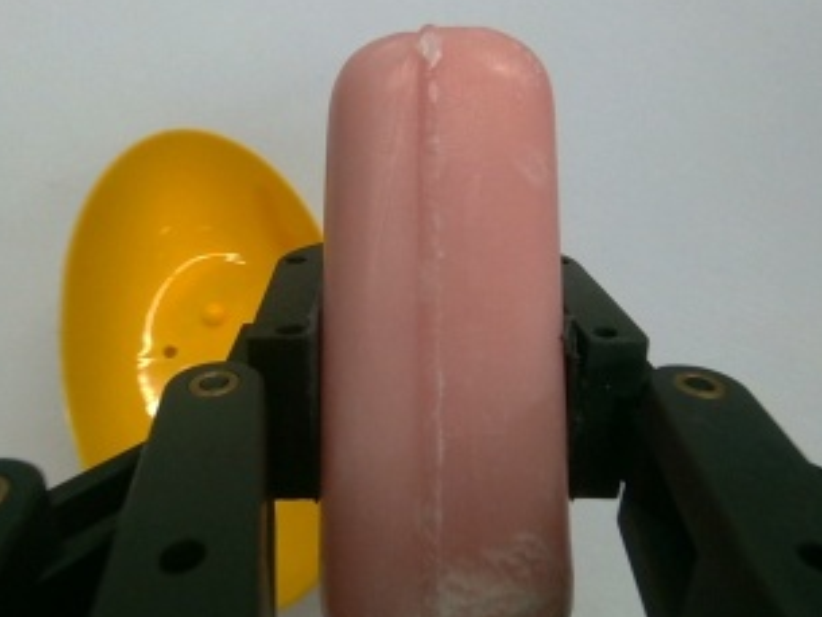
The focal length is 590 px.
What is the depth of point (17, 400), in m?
0.186
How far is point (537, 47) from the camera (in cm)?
27.6
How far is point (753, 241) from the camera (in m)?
0.250
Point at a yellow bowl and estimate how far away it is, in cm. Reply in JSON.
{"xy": [192, 219], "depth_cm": 17.7}
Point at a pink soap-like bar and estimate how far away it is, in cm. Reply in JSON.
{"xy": [443, 354], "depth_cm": 6.1}
